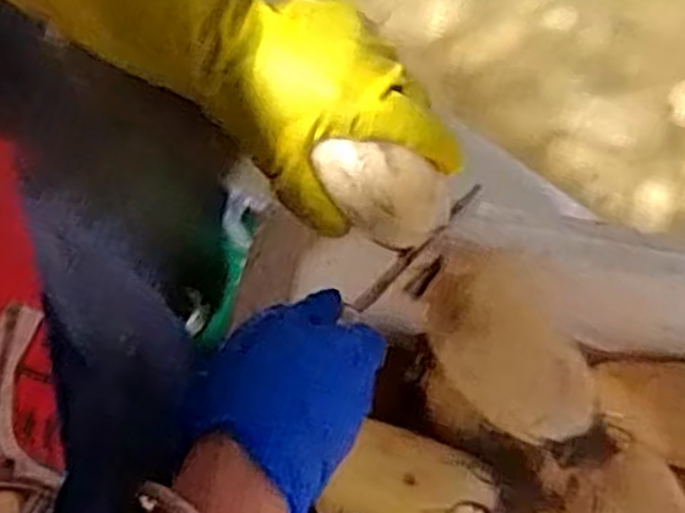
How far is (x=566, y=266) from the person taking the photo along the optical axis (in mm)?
468

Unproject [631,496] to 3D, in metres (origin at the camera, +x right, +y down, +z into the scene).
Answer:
(0.141, 0.115, 0.421)

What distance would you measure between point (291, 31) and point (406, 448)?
0.287 meters

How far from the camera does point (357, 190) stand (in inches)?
16.53

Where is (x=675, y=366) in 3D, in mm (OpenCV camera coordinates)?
(212, 68, 545)

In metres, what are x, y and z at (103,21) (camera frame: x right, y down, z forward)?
(-0.111, -0.111, 0.400)

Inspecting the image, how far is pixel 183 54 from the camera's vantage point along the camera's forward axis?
0.404 m

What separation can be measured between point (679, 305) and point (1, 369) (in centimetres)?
36.0

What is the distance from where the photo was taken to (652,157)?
102.7 centimetres

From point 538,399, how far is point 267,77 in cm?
20.5

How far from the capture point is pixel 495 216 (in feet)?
1.572

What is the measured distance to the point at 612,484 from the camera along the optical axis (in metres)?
0.426

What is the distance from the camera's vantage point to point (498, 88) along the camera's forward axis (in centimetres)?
108.2

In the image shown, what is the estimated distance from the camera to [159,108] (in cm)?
127.0

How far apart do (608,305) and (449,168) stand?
13.8 cm

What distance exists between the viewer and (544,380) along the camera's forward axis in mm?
426

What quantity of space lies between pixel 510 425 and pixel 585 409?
1.50 inches
